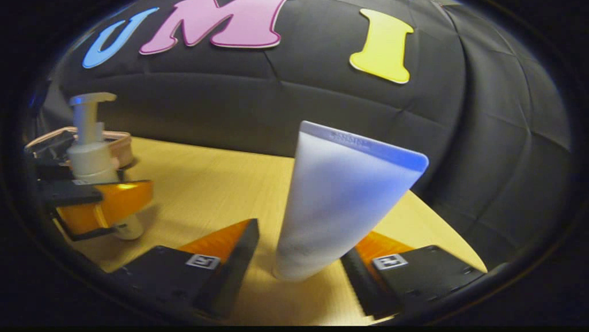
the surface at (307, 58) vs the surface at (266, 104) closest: the surface at (307, 58)
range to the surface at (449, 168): 49.4 centimetres
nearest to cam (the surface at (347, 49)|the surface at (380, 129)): the surface at (347, 49)
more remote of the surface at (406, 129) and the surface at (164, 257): the surface at (406, 129)
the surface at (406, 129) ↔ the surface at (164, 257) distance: 59.0 centimetres
